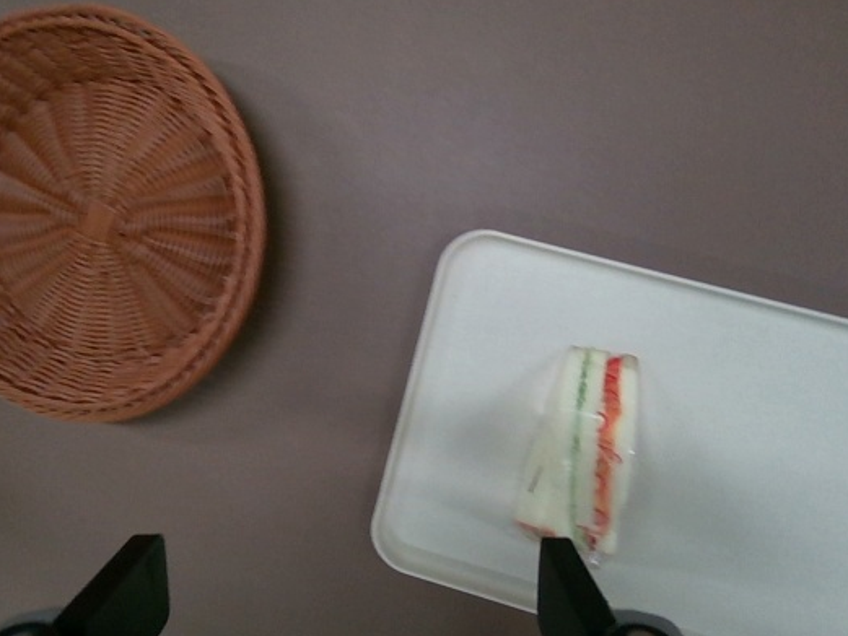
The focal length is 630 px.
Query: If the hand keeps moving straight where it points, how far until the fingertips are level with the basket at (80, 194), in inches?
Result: Looks like 13.8 in.
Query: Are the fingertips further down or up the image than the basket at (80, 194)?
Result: In the image, the fingertips appear further down.
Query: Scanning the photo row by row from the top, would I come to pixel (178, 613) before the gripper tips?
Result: No.
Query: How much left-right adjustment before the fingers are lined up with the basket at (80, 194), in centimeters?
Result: For the basket at (80, 194): 23.9 cm left.
